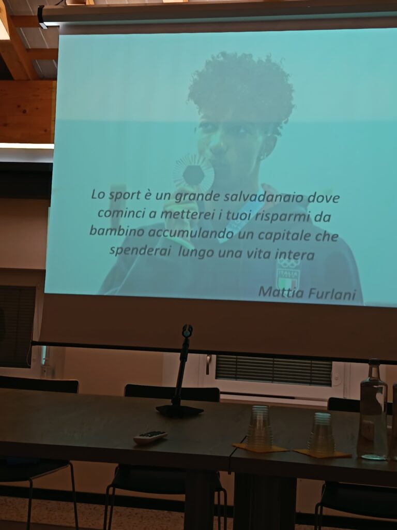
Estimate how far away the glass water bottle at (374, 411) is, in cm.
224.0
